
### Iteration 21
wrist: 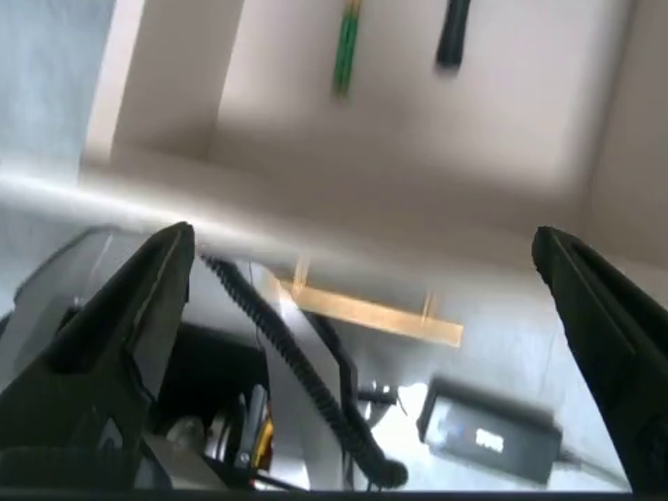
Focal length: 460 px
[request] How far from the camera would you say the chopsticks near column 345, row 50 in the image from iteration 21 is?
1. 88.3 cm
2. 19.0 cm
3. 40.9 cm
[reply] 3

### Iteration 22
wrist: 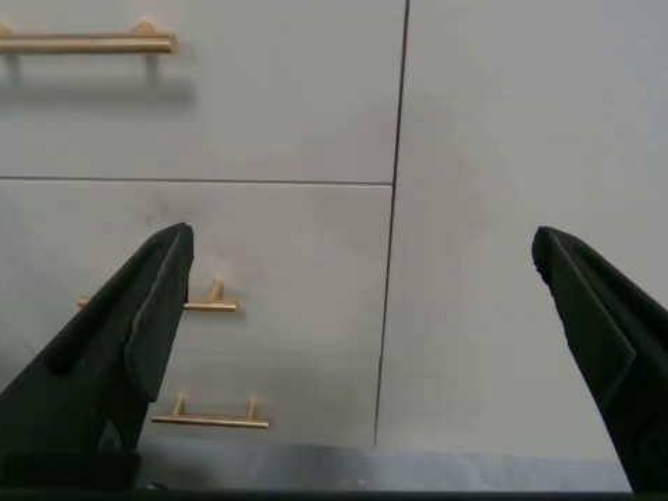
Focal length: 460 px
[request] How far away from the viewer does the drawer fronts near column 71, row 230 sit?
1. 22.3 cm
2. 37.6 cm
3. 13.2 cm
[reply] 2
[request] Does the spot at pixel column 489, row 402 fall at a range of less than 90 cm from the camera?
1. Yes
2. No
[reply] 1
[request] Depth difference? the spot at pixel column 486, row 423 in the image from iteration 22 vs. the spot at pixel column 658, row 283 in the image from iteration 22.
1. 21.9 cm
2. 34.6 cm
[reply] 1
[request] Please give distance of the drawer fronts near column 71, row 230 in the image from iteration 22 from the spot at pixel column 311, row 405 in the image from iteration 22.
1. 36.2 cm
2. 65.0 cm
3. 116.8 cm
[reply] 1
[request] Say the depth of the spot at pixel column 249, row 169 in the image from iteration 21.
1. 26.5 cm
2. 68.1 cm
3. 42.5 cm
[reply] 3
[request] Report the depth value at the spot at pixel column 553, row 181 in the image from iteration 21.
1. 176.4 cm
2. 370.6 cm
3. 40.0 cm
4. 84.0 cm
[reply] 3
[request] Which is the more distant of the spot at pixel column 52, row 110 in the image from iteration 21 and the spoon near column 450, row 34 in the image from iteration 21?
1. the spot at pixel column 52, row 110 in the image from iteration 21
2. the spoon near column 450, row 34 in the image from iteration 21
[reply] 1
